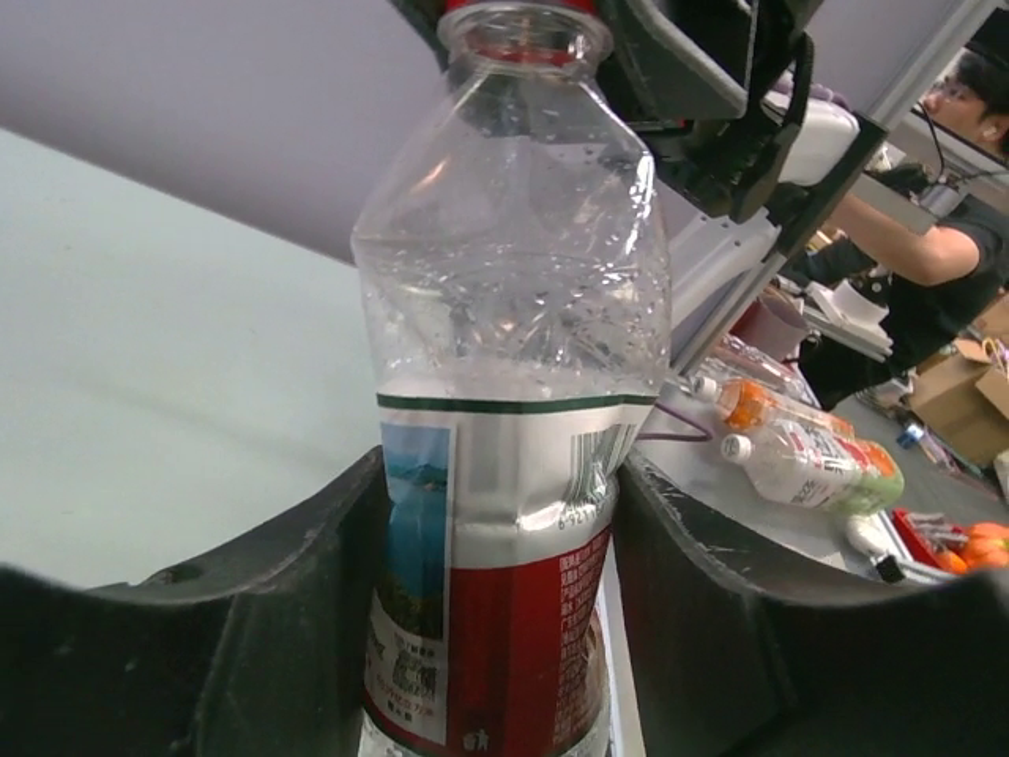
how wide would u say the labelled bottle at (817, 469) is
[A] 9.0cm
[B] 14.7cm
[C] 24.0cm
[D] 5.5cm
[A]
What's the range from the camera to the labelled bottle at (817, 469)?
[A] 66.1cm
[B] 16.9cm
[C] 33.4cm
[A]
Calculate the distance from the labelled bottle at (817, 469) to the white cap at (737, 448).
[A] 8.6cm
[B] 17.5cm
[A]
